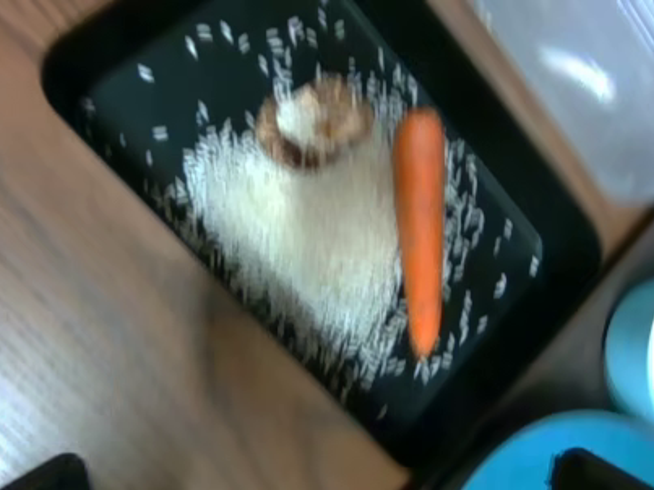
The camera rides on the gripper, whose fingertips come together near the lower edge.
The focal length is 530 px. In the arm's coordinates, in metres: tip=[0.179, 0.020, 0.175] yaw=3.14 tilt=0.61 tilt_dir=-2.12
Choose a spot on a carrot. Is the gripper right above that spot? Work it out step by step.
Carrot: at (421, 132)
Going straight down, the gripper lands at: (193, 376)
Offset right in the picture ≈ 0.113 m
Offset up in the picture ≈ 0.131 m
Picture right, in the arm's axes = (cos(yaw), sin(yaw)) = (cos(3.14), sin(3.14)) = (-1.000, 0.002)
Picture up, in the arm's axes = (-sin(yaw), cos(yaw)) = (-0.002, -1.000)
Move = offset right × picture right + offset up × picture up = 0.113 × (-1.000, 0.002) + 0.131 × (-0.002, -1.000) = (-0.113, -0.131) m
Target = tip + move = (0.179, 0.020) + (-0.113, -0.131) = (0.066, -0.111) m
Distance to move = √((-0.113)² + (-0.131)²) = 0.173 m
Lined up (within 0.02 m)? 0.173 ≥ 0.02, so no
